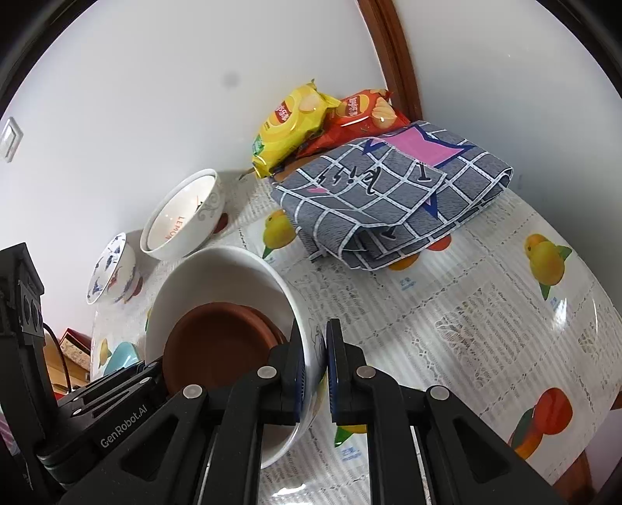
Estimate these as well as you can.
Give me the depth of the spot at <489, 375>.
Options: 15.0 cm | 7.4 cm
15.0 cm

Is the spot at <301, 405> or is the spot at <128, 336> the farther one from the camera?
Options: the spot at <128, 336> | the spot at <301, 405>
the spot at <128, 336>

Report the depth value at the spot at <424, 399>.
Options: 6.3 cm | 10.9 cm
6.3 cm

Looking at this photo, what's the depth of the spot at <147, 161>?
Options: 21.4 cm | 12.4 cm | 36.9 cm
36.9 cm

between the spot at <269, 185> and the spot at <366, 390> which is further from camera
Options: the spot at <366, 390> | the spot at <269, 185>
the spot at <269, 185>

